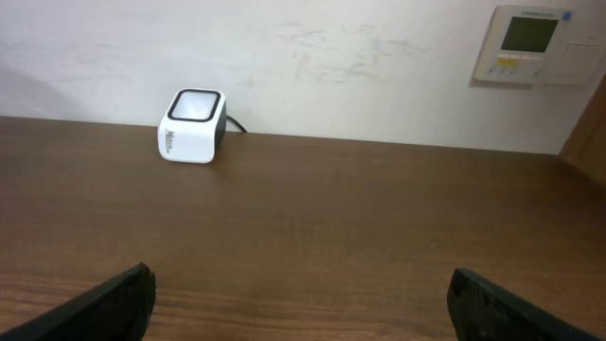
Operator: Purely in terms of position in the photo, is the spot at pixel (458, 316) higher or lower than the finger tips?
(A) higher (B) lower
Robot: (B) lower
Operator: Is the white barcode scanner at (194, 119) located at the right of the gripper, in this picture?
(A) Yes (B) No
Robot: (B) No
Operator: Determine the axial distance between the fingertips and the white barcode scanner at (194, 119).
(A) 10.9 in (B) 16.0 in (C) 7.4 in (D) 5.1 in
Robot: (B) 16.0 in
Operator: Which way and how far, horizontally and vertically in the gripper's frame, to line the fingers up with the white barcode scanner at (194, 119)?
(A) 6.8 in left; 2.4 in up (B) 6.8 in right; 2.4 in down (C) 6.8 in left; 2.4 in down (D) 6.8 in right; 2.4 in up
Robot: (C) 6.8 in left; 2.4 in down
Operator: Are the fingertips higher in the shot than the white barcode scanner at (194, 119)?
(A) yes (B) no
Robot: (B) no
